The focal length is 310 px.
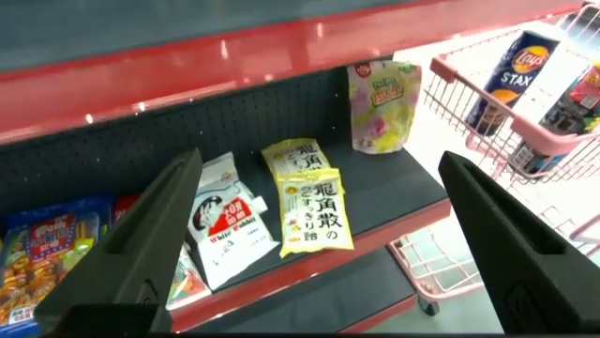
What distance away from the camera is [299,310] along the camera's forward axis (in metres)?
0.86

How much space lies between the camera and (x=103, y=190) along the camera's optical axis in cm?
62.1

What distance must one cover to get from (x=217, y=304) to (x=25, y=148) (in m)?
0.42

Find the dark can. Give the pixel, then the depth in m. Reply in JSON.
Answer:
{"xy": [511, 80], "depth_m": 0.549}

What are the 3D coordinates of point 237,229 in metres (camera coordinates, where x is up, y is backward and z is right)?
(-0.094, -0.548, -0.112)

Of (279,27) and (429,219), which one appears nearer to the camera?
(279,27)

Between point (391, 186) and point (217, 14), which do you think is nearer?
point (217, 14)

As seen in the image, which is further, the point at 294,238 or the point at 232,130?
the point at 232,130

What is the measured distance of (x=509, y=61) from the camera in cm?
53.7

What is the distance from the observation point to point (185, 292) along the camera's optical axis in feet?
1.63

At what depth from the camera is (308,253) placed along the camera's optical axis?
553 millimetres

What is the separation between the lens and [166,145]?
61.6 centimetres

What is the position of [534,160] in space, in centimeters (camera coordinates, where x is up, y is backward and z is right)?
(2.9, -52.0, 39.8)

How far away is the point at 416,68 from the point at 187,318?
0.66m

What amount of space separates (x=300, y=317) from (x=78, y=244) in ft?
1.86

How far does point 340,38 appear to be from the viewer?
0.847ft

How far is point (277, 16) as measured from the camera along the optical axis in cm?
24.1

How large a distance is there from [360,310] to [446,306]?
0.33 meters
